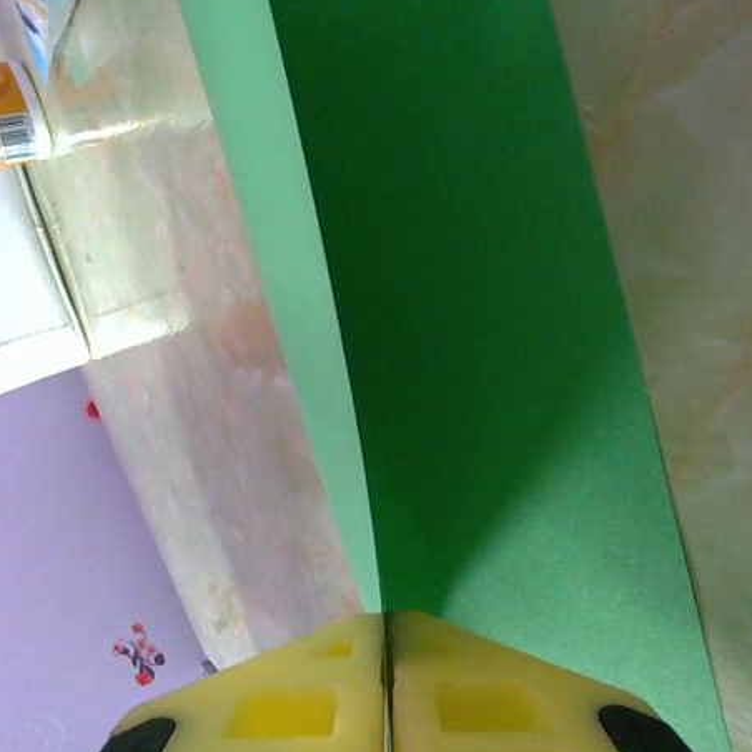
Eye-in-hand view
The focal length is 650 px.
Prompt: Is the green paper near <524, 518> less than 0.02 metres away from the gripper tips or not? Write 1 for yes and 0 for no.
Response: 0

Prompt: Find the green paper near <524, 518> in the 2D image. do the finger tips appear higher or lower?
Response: lower

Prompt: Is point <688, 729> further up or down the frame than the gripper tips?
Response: down

